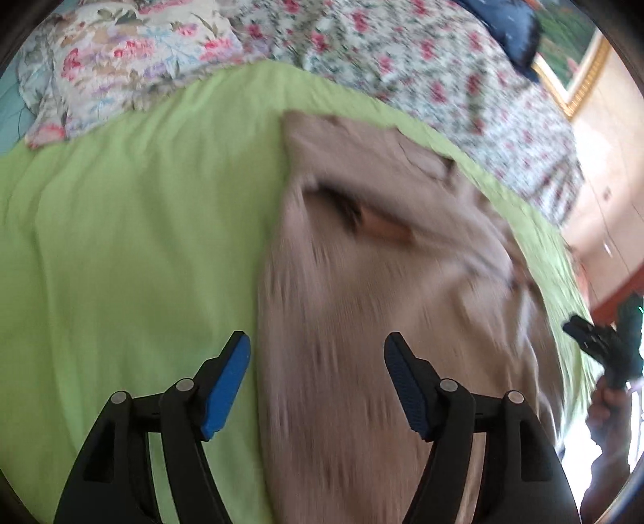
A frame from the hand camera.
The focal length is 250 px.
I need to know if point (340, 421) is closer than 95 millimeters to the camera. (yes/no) No
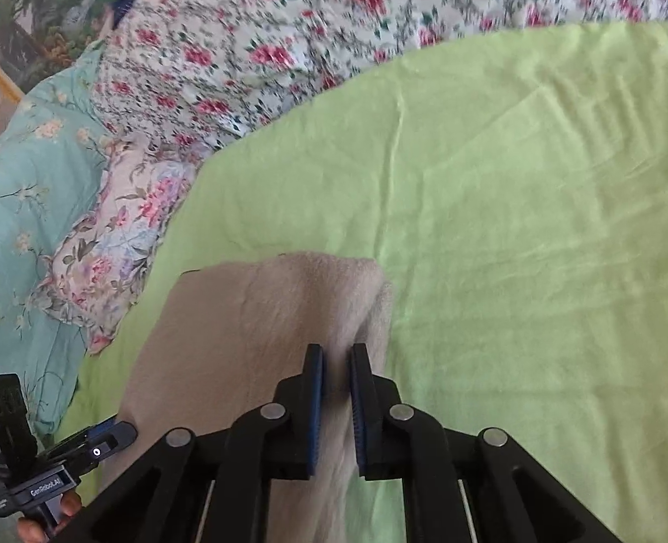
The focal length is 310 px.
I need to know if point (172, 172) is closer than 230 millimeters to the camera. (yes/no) No
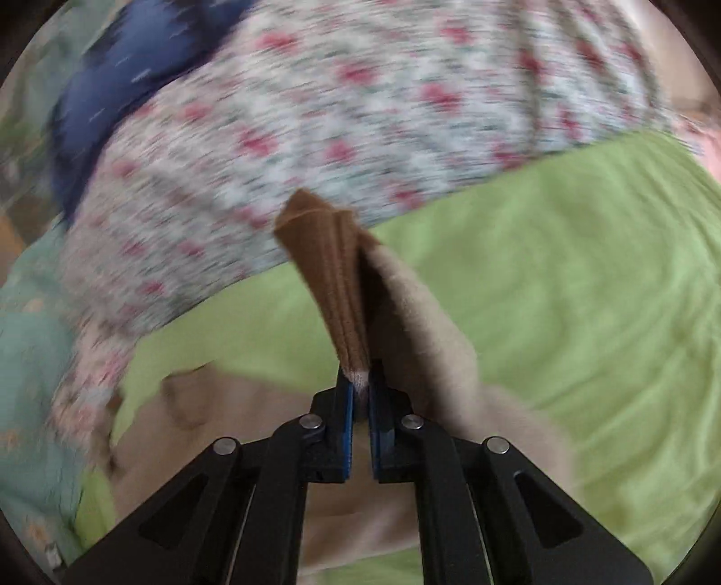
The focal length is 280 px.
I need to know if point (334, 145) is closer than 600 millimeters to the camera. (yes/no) Yes
